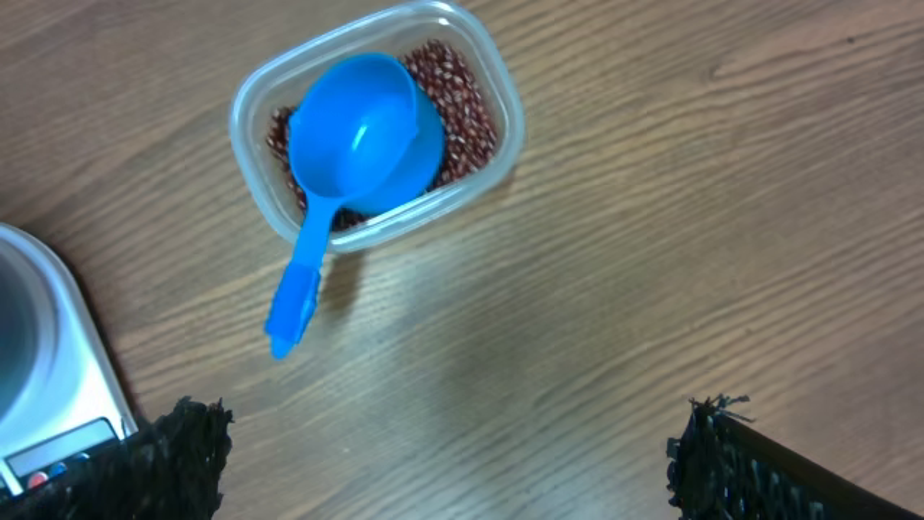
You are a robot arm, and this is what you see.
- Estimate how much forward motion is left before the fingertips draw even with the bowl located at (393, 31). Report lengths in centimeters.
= 23.1
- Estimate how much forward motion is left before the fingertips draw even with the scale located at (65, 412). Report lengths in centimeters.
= 15.6
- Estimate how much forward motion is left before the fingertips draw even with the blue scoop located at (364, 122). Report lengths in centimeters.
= 22.0
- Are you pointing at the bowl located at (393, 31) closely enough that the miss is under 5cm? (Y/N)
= N
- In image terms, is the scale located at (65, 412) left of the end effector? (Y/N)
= Y
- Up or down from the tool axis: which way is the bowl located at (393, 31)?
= up
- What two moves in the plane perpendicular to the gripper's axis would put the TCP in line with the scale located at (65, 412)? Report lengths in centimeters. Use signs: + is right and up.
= [-25.3, -14.3]
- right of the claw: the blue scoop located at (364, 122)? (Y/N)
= N
